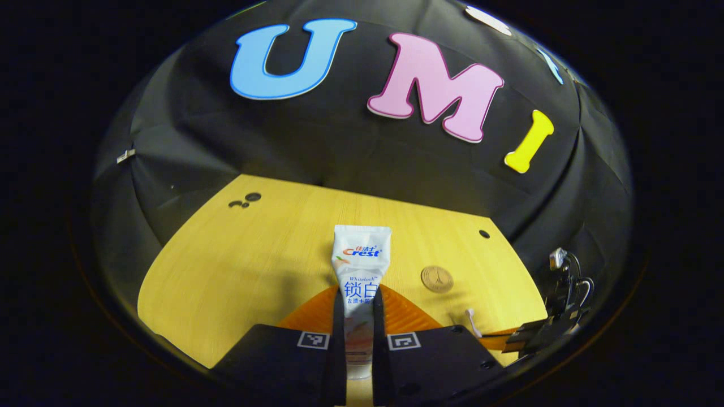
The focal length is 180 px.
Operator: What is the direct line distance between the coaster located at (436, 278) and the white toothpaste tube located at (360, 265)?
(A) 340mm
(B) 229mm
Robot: (A)
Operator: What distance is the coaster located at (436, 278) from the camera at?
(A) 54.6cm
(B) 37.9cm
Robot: (B)
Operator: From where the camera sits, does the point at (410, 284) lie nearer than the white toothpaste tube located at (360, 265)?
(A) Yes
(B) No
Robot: (B)
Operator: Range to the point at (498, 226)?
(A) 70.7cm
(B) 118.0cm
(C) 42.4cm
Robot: (A)
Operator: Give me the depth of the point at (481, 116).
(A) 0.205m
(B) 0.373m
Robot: (B)
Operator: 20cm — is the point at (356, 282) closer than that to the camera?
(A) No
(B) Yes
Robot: (B)
